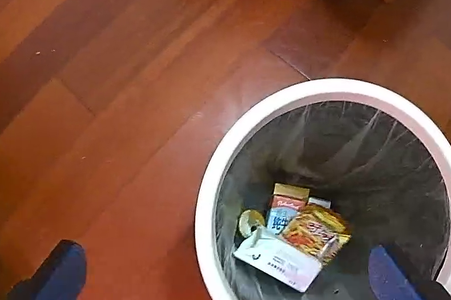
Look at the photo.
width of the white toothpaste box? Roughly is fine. 47 millimeters
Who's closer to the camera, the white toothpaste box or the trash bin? the trash bin
